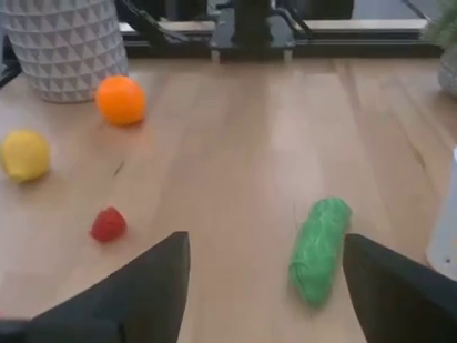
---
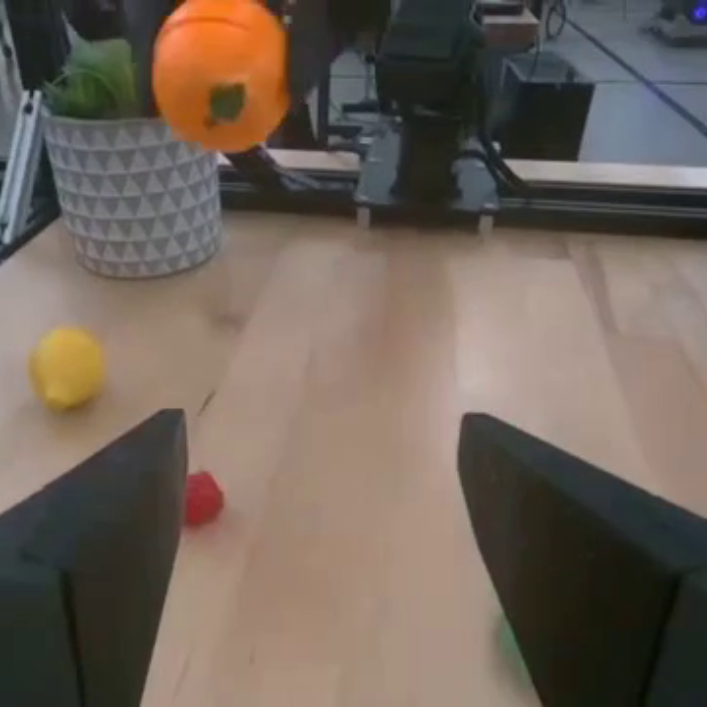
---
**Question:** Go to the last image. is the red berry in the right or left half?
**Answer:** left

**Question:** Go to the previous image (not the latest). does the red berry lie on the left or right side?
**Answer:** left

